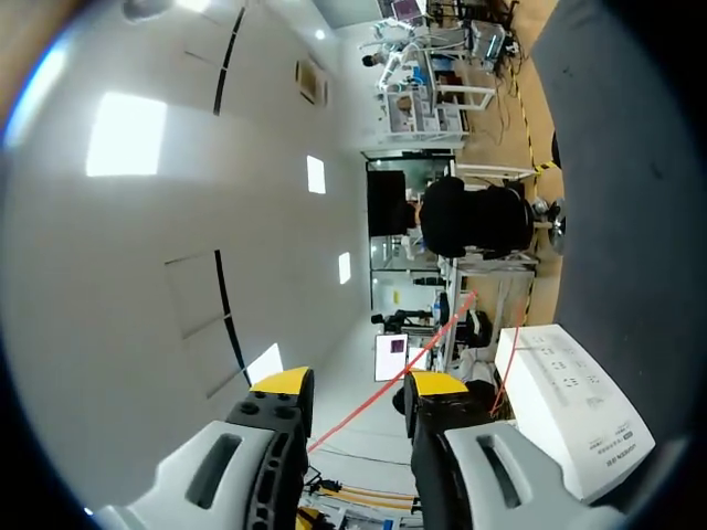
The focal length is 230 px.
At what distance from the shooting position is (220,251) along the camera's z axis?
178.8cm

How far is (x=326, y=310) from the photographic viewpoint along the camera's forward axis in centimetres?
415.1

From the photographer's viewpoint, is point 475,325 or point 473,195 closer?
point 473,195

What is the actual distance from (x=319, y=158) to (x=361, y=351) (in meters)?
3.713

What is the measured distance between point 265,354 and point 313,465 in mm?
1441

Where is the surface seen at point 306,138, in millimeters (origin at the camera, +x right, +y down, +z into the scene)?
(-809, -2010, 3088)

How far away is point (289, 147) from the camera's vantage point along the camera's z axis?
271.4 cm

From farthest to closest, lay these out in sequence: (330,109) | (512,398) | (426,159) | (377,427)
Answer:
(426,159) > (330,109) > (377,427) > (512,398)

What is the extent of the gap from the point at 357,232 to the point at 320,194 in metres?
2.052

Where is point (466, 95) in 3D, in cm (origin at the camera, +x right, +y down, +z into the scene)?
(179.5, -292.9, 277.4)

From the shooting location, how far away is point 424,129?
354.5 centimetres

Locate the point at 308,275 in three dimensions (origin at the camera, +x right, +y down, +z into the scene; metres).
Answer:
(-0.764, 0.078, 3.451)

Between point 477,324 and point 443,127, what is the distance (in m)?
3.339

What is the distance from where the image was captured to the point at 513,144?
1653 millimetres

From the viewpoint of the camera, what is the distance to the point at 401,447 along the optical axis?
6.999ft

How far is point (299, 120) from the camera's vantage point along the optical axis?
2.832 meters

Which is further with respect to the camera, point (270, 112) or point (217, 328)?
point (270, 112)

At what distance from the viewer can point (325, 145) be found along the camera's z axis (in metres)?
3.730

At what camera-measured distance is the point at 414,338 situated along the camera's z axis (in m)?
3.134

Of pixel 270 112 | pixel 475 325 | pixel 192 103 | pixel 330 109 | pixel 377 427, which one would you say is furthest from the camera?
pixel 330 109

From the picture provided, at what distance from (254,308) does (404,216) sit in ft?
5.858

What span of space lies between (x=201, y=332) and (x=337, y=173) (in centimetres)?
382.0

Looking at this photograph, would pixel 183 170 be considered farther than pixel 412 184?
No
